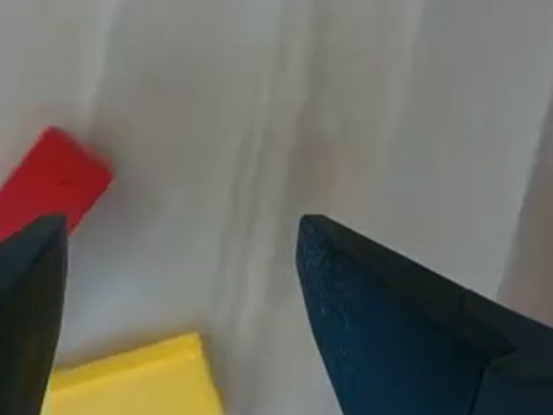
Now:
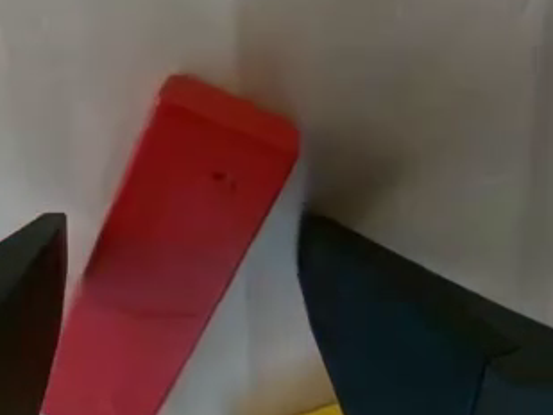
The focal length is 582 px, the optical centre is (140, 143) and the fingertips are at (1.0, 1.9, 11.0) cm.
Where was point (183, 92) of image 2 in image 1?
[55, 134]
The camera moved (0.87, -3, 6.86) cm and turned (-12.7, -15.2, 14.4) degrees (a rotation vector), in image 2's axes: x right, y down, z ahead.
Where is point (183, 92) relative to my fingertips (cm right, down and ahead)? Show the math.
Same point in image 1: (55, 134)
Lens distortion: small
Without the rotation = (55, 134) rotated by (12.7, 15.2, -14.4) degrees = (193, 6)
Shift in y = 6 - 92 = -86 px
Pixels from centre = 6 - 143 = -137 px
Depth = (focal length * move down - pixels from centre * move ahead) / shift = (582 * (-3) - (-137) * 6.86) / (-86) = (-1746 - (-939.82)) / (-86) = -806.18 / (-86) = 9.4 cm
Right of the camera = (x - centre x) * depth / focal length = (183 - 140) * 9.4 / 582 = 0.7 cm
Down from the camera = (y - centre y) * depth / focal length = (92 - 143) * 9.4 / 582 = -0.8 cm
Offset = (right, down, depth) - fingertips = (0.7, -0.8, 9.4) - (1.0, 1.9, 11.0) = (-0.3, -2.7, -1.6) cm
Would the fingertips close on that exact spot? no
